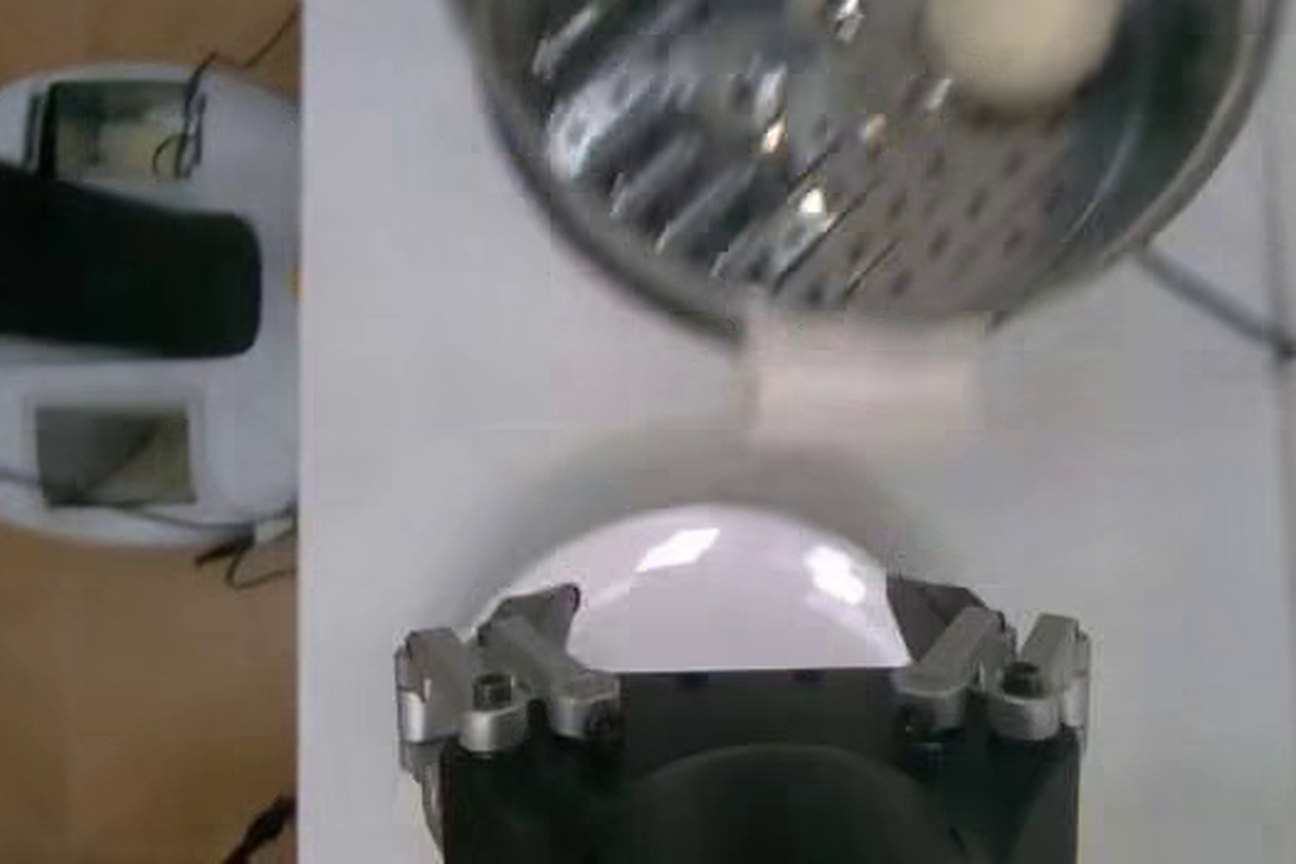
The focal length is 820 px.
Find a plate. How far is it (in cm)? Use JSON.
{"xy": [697, 573], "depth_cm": 45.6}
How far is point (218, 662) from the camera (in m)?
1.157
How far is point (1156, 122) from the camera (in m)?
0.314
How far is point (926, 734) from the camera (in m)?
0.151
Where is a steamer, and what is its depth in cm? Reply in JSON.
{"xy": [662, 156], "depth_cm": 33.2}
